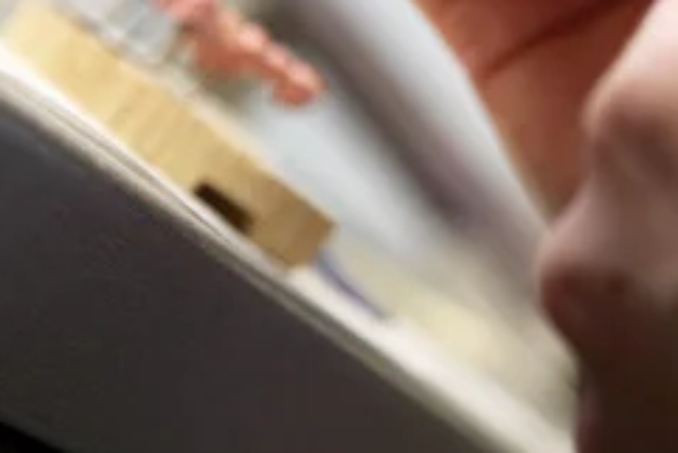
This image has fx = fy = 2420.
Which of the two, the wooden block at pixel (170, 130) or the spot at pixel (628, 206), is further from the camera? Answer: The wooden block at pixel (170, 130)
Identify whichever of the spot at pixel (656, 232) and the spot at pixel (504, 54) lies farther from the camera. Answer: The spot at pixel (504, 54)
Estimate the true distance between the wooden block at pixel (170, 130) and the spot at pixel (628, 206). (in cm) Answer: 10.9 centimetres
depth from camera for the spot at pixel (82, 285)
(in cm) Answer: 34.5 centimetres
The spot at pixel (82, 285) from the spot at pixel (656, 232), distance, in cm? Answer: 8.3 centimetres
